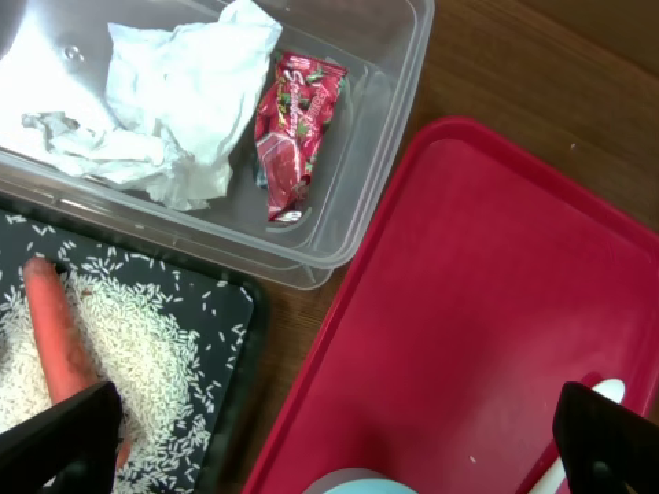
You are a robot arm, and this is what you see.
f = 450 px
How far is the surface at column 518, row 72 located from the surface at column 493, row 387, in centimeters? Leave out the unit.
28
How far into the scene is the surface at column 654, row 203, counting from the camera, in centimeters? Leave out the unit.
41
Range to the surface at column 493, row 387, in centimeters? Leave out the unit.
37
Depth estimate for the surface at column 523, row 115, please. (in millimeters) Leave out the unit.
391
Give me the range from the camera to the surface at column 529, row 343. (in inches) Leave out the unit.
15
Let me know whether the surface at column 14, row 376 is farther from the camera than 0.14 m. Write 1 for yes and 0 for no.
1
